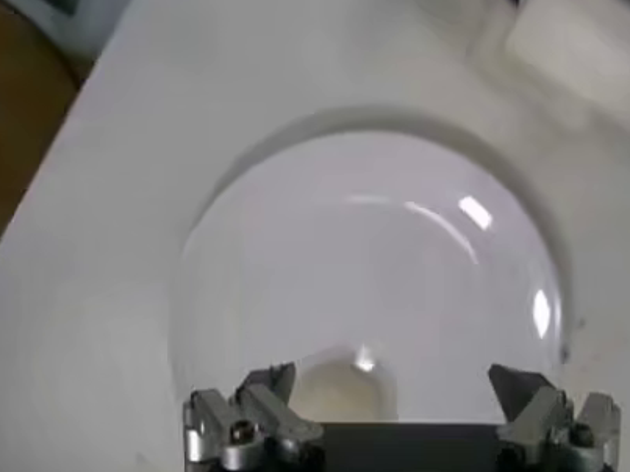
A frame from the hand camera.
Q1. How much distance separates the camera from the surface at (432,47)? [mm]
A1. ~412mm

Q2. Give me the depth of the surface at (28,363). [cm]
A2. ~43.2cm

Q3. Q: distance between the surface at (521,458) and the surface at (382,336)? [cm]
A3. ~28.2cm

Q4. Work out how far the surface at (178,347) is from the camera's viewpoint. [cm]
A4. ~41.0cm

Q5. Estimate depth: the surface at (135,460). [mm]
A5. ~435mm

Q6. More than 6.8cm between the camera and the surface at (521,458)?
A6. yep

